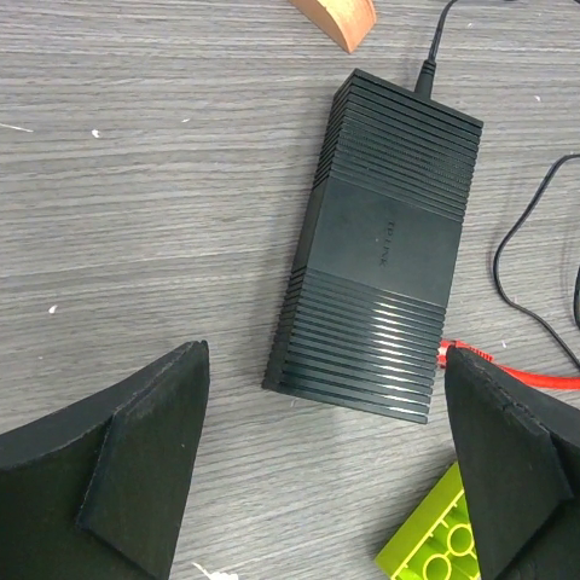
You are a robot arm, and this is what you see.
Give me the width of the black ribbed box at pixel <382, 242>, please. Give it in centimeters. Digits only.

6.8

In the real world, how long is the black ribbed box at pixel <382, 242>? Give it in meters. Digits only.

0.138

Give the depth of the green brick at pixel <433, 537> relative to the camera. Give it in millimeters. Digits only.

224

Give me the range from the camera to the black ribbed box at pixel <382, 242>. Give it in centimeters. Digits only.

21.8

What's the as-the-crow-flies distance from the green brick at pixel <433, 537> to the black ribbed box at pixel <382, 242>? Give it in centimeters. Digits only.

12.9

